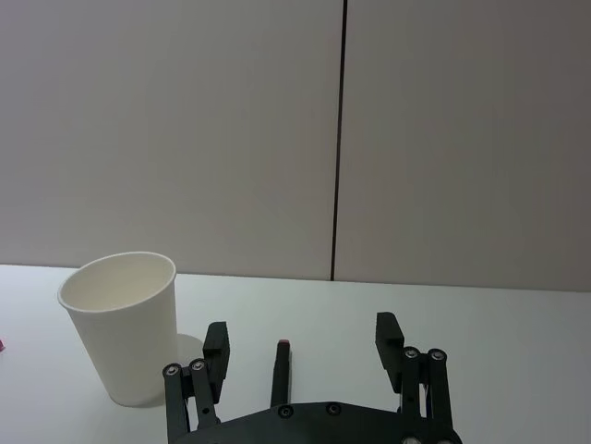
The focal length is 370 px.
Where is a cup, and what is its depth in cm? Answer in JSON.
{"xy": [117, 300], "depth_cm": 33.0}
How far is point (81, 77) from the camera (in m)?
0.401
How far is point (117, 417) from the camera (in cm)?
30.5
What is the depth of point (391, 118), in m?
0.386
